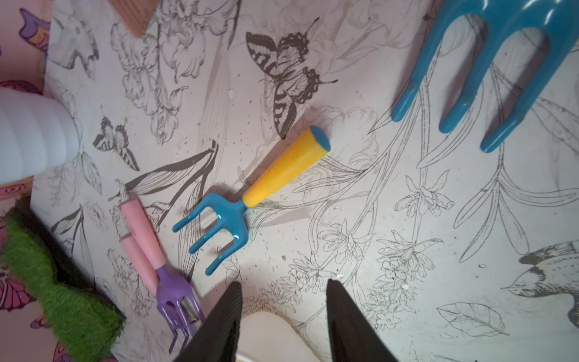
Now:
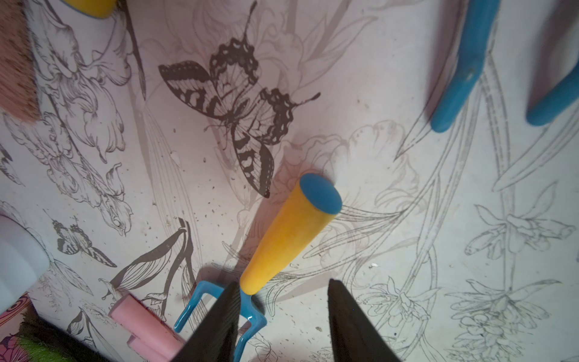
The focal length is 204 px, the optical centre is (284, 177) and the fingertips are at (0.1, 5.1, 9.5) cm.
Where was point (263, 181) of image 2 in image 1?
[284, 127]
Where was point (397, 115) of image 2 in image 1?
[376, 106]
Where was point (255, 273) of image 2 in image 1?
[259, 186]
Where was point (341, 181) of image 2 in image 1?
[334, 139]
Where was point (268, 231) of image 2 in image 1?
[277, 159]
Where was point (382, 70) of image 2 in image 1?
[374, 77]
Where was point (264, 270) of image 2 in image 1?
[267, 184]
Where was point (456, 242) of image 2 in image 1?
[390, 199]
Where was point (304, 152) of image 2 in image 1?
[317, 114]
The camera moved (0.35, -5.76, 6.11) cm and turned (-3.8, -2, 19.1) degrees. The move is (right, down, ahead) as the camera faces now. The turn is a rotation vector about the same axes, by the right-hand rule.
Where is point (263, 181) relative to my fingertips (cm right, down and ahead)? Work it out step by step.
Same point in image 1: (284, 127)
Lens distortion: small
Without the rotation = (284, 127) rotated by (3.8, 2, -19.1) degrees = (272, 114)
Shift in y = 114 - 181 = -67 px
Pixels from centre = 114 - 177 = -63 px
Depth = (focal length × move down - pixels from centre × move ahead) / shift = (204 × (-5.76) - (-63) × 6.11) / (-67) = (-1175.04 - (-384.93)) / (-67) = -790.11 / (-67) = 11.8 cm
Right of the camera = (x - centre x) × depth / focal length = (263 - 284) × 11.8 / 204 = -1.2 cm
Down from the camera = (y - centre y) × depth / focal length = (181 - 177) × 11.8 / 204 = 0.2 cm
Offset = (right, down, depth) - fingertips = (-1.2, 0.2, 11.8) - (0.1, 5.1, 9.5) = (-1.3, -4.9, 2.3) cm
Would closing now pinch that exact spot? no
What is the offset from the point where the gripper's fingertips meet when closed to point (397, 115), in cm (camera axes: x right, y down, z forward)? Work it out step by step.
Same point in image 1: (376, 106)
Lens distortion: small
Without the rotation = (376, 106) rotated by (3.8, 2, -19.1) degrees = (355, 61)
Shift in y = 61 - 115 = -54 px
Pixels from centre = 61 - 177 = -116 px
Depth = (focal length × move down - pixels from centre × move ahead) / shift = (204 × (-5.76) - (-116) × 6.11) / (-54) = (-1175.04 - (-708.76)) / (-54) = -466.28 / (-54) = 8.6 cm
Right of the camera ≈ 4.8 cm
Down from the camera ≈ -2.5 cm
Offset = (right, down, depth) - fingertips = (4.8, -2.5, 8.6) - (0.1, 5.1, 9.5) = (4.7, -7.6, -0.9) cm
Would closing now pinch that exact spot? no
